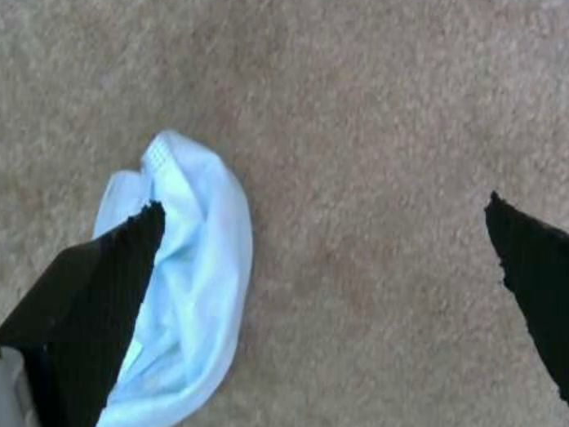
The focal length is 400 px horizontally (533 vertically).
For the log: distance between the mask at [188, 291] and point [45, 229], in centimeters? 12.1
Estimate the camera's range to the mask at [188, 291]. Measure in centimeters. 17.2
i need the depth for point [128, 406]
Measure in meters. 0.177
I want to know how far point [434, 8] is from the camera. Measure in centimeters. 17.3
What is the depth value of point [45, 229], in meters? 0.237
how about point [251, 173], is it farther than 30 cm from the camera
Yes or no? no
